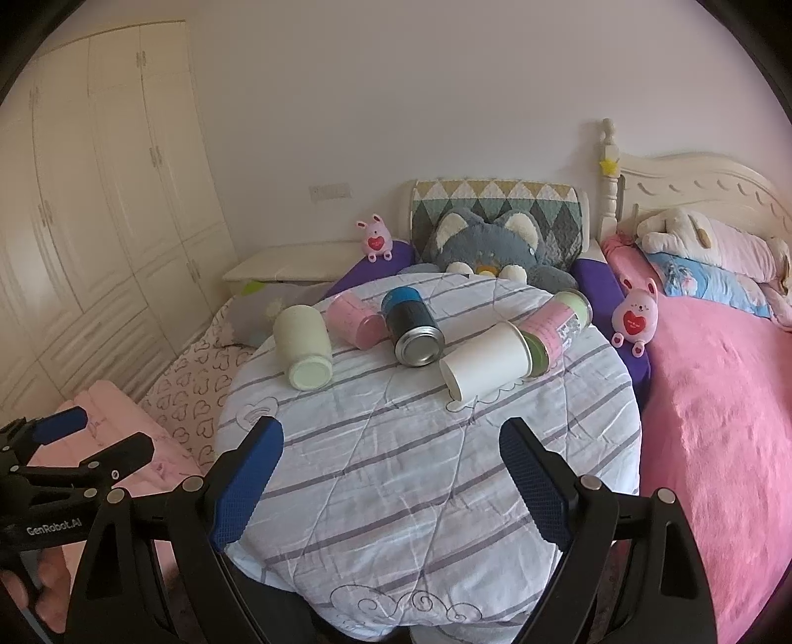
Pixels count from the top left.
**For my lab report, what is the width of the pale green cup at pixel (303, 347)?**
0.071 m

**What does the pink cup at pixel (355, 320) measure lengthwise?**
0.090 m

**What is the direct line distance between the grey cat plush at pixel (487, 248) and the pink-and-green cup at pixel (557, 324)?**
0.679 m

**Give the depth of the black-and-blue can relative to the camera.**
0.370 m

**Can you tell how far the grey cat plush is from the camera?**
0.930 m

**Give me the depth of the striped quilt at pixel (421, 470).**
0.272 m

